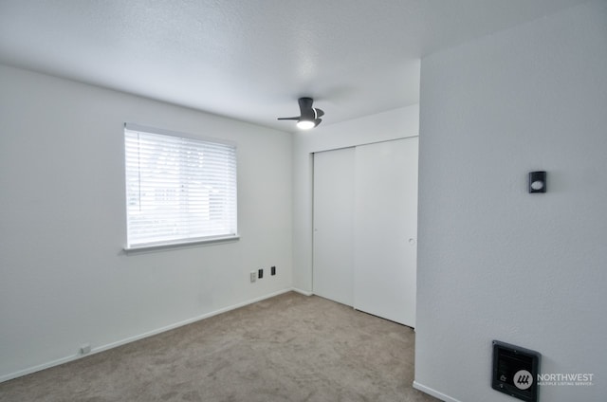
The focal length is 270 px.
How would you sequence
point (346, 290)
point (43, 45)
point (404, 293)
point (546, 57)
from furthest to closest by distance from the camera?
1. point (346, 290)
2. point (404, 293)
3. point (43, 45)
4. point (546, 57)

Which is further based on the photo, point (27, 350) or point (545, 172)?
point (27, 350)

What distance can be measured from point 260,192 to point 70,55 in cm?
235

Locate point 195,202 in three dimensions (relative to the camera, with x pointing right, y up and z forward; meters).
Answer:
(-1.27, -0.02, 3.14)

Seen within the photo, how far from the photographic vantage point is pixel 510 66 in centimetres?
160

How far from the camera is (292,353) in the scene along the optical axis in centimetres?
246

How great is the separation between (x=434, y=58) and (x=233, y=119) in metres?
2.41

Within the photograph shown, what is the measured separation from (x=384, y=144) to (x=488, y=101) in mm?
1511

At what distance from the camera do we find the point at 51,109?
2229 mm

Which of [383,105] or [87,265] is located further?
[383,105]

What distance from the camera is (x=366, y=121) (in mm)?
3305

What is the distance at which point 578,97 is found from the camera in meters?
1.42

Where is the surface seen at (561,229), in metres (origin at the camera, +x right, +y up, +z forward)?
(1.42, -0.16, 1.47)

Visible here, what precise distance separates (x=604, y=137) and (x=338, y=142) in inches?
99.9

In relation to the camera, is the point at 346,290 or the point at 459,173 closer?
the point at 459,173

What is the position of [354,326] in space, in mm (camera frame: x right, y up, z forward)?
(569, -1408, 2996)

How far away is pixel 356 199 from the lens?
3453mm

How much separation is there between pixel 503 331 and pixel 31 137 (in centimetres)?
370

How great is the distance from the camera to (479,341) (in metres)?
1.73

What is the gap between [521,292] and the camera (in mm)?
1583

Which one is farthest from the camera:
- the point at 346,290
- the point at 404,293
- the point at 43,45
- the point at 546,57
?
the point at 346,290

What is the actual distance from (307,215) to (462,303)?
8.06 feet

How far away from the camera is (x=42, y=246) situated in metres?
2.20
